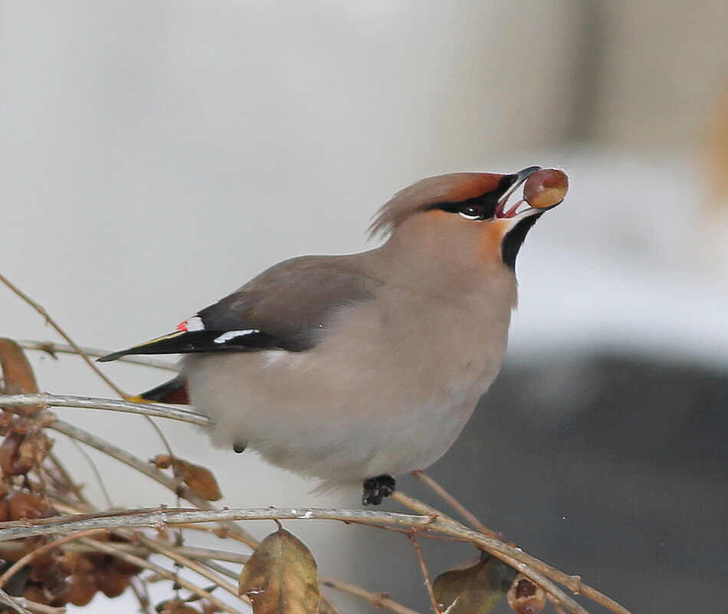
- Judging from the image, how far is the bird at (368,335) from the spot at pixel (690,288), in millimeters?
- 233mm
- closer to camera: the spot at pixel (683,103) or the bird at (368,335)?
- The bird at (368,335)
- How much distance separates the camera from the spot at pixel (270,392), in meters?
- 0.548m
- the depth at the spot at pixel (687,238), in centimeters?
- 74.4cm
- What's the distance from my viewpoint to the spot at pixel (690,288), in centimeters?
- 72.3cm
